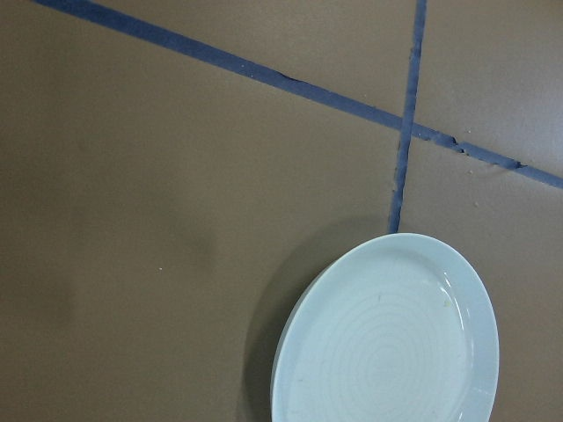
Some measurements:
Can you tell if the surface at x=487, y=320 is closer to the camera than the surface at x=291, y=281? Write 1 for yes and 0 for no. 0
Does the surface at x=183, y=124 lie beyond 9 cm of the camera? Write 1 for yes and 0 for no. 1
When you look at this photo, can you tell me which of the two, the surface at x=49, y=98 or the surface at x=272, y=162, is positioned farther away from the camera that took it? surface at x=272, y=162
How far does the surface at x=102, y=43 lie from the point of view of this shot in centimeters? 20.3
